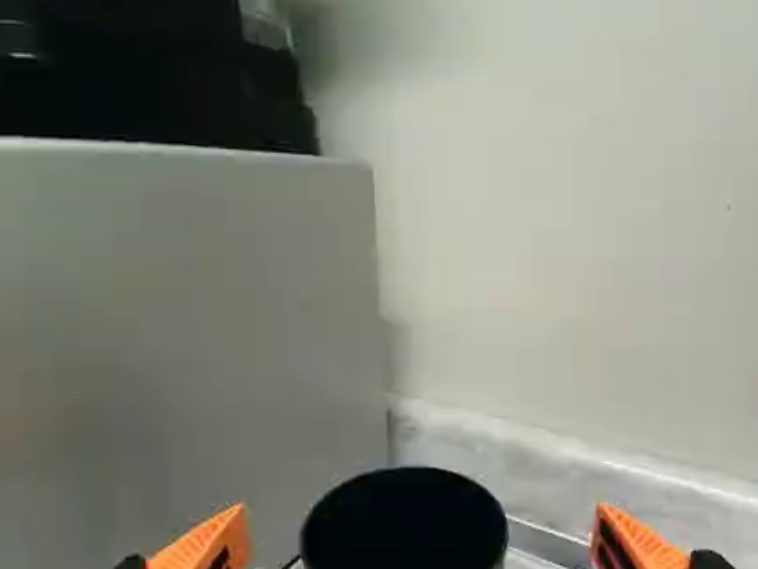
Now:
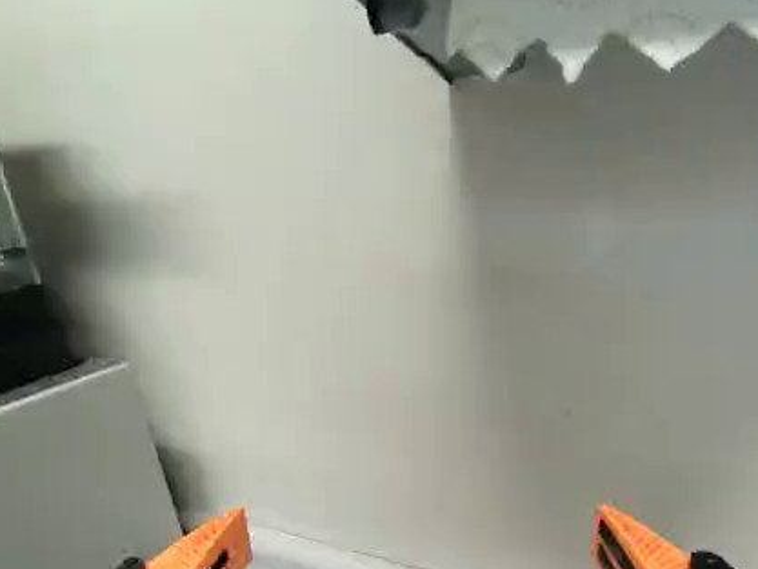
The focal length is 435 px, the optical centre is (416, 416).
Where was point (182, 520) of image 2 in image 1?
[368, 402]
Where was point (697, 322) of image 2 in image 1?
out of view
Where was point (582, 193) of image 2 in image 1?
out of view
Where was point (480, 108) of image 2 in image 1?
out of view
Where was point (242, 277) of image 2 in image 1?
[515, 58]
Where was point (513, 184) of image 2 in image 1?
out of view
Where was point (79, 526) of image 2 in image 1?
[313, 340]
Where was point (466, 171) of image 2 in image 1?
out of view
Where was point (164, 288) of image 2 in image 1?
[404, 98]
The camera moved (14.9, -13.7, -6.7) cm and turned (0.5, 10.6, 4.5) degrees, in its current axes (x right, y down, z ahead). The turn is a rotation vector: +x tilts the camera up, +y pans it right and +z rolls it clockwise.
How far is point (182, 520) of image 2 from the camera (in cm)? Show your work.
In image 1: (368, 402)
Lens distortion: small
Corrected for the turn = (368, 402) rotated by (-0.5, -10.6, -4.5) degrees = (283, 413)
Shift in y = 413 - 520 = -107 px
Pixels from centre = 413 - 416 = -3 px
Depth = (focal length * move down - pixels from centre * move ahead) / shift = (435 * (-13.7) - (-3) * (-6.7)) / (-107) = (-5959.5 - 20.1) / (-107) = -5979.6 / (-107) = 55.9 cm
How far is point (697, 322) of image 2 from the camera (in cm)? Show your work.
In image 1: out of view, so can't triangulate
Depth by eye: about 28.3 cm
